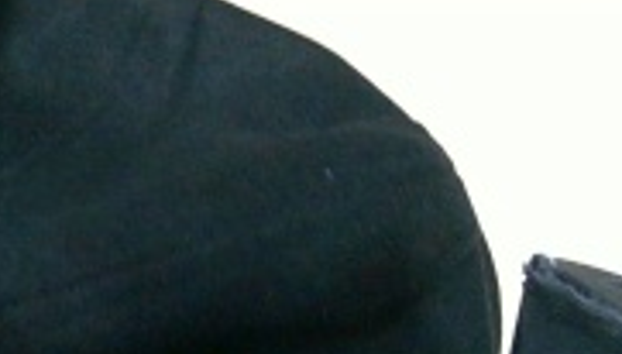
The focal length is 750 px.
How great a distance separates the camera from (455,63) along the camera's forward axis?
1.041 feet

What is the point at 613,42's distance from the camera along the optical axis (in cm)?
35.7

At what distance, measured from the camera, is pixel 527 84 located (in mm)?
326

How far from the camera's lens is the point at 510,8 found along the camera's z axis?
34.5cm

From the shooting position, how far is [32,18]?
0.17 meters

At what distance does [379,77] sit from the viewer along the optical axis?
30.0cm

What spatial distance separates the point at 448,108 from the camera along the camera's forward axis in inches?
11.99

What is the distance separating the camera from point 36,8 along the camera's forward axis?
0.17m

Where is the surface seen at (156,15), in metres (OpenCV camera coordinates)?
(-0.037, -0.039, 0.181)

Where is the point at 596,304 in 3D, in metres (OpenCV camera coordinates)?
(0.031, 0.014, 0.089)

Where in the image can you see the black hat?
(12,331)
